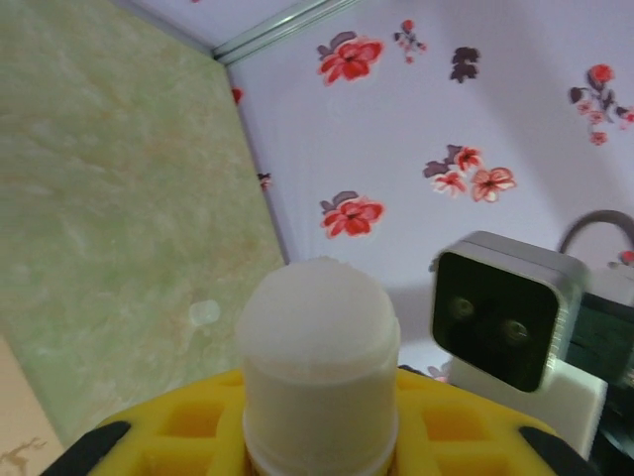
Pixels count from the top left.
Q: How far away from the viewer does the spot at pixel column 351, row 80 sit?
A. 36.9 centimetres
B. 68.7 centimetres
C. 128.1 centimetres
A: B
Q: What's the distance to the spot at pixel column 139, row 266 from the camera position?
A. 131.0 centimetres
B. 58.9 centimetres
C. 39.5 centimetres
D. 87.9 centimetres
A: C
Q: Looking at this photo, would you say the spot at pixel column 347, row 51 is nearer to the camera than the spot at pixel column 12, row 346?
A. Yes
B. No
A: B
